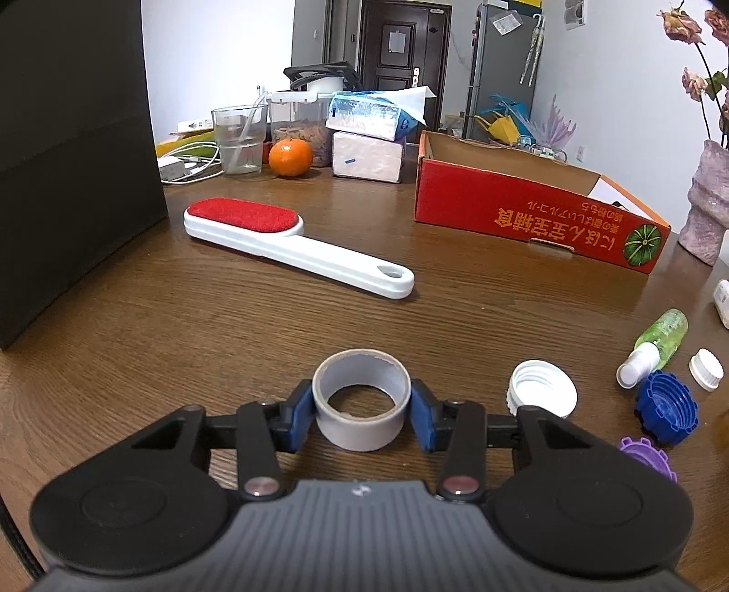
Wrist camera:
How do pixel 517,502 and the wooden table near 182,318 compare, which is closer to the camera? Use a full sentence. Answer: Out of pixel 517,502 and the wooden table near 182,318, closest to the camera is pixel 517,502.
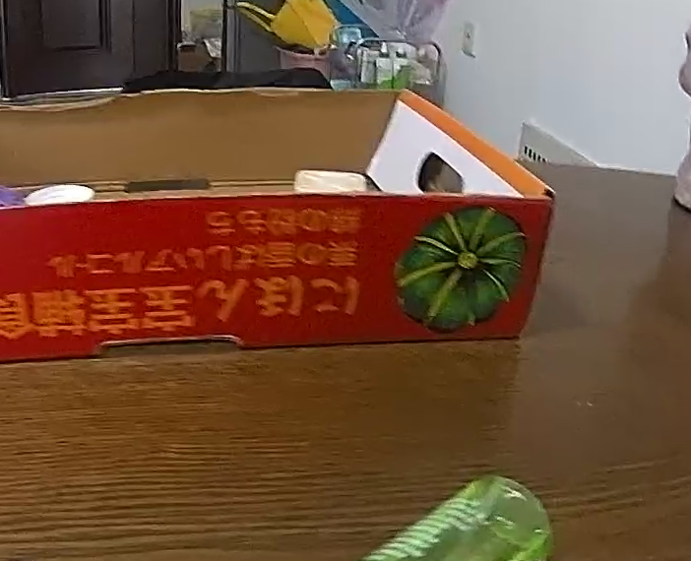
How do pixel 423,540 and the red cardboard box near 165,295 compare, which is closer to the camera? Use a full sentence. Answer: Out of pixel 423,540 and the red cardboard box near 165,295, closest to the camera is pixel 423,540.
